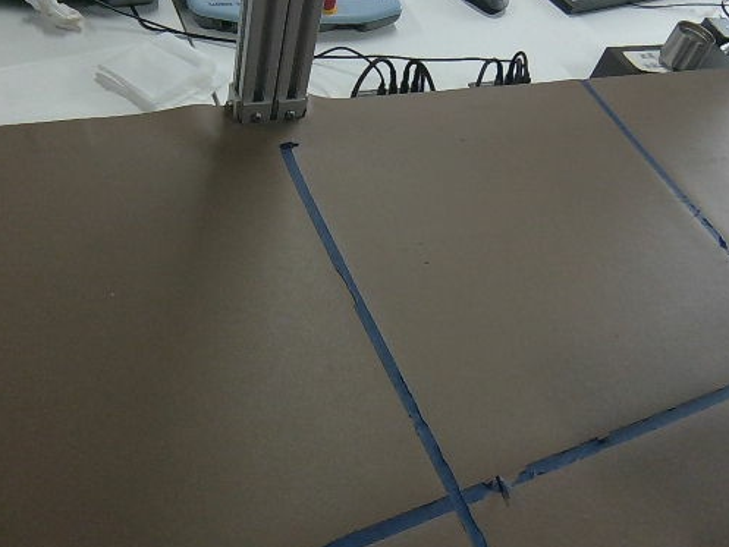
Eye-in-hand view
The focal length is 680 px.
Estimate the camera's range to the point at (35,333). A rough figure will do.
Somewhere near 18 inches.
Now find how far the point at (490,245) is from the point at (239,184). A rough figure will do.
Straight line: 9 inches.
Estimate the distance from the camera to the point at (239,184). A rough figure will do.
That's 23 inches.
